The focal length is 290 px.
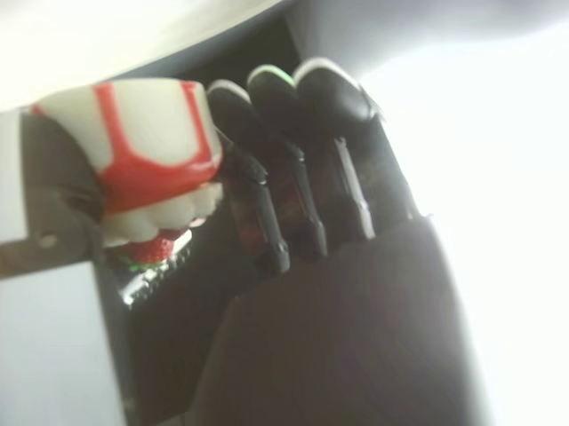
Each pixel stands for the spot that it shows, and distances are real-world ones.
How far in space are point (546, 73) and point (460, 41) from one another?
7.2cm

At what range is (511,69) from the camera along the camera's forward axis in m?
0.226

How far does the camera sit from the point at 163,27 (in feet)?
0.608

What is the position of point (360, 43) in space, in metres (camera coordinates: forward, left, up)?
(0.328, -0.063, 0.207)

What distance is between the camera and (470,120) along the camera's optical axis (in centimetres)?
27.4

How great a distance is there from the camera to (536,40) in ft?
0.668

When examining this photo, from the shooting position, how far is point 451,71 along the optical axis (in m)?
0.265

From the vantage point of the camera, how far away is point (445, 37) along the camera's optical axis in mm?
253

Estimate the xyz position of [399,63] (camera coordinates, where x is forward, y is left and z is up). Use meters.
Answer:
(0.302, -0.098, 0.169)

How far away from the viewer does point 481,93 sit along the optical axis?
0.253 m

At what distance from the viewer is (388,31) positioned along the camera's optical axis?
0.295 m

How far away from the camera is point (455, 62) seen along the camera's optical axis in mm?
257

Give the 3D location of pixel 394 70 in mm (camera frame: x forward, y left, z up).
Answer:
(311, -96, 167)
